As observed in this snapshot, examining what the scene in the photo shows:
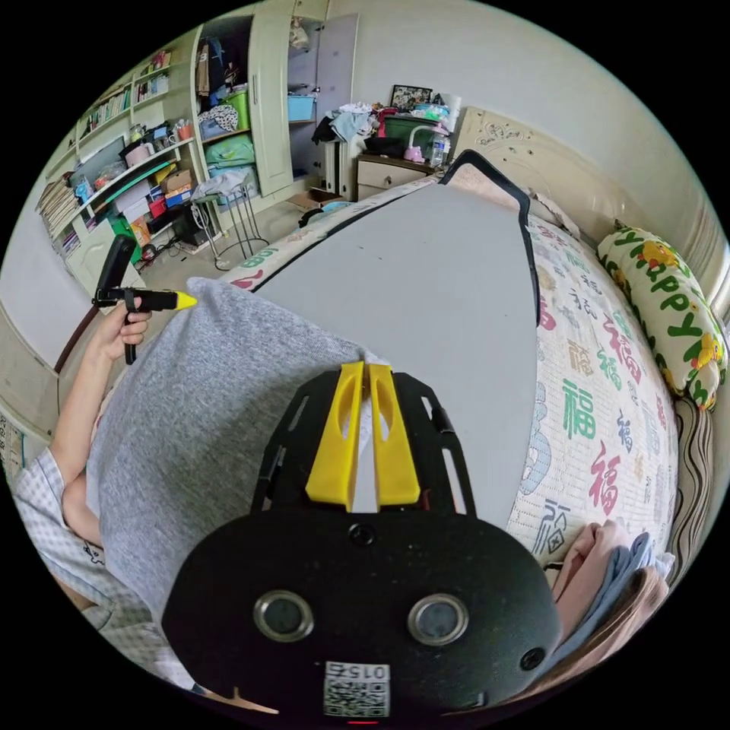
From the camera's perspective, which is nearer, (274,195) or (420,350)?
(420,350)

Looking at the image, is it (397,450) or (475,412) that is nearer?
(397,450)

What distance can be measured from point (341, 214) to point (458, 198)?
2.083ft

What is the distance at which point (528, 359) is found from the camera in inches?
11.77

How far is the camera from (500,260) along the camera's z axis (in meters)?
0.471

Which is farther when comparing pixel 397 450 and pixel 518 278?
pixel 518 278

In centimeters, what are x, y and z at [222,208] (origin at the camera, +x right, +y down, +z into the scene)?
(-136.4, -153.3, 139.3)

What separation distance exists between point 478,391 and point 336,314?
0.749ft

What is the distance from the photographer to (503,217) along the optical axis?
721mm

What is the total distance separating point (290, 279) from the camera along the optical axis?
13.80 inches

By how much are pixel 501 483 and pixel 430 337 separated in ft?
0.708

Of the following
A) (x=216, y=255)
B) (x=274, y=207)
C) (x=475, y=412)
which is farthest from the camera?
(x=274, y=207)

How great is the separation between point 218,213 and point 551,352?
2452 mm

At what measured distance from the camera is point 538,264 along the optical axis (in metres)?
0.533

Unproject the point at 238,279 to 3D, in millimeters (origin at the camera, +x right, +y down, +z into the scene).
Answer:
(-250, -179, 351)

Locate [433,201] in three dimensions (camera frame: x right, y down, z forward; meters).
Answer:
(0.264, -0.684, 0.683)

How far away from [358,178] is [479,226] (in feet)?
4.436

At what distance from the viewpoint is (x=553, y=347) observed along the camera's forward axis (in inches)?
13.58

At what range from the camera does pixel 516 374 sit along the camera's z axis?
0.278m

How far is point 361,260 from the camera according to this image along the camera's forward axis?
391 millimetres

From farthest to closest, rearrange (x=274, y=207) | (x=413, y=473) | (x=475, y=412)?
(x=274, y=207)
(x=475, y=412)
(x=413, y=473)

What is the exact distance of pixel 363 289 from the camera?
345 mm

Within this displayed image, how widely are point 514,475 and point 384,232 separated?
1.863ft
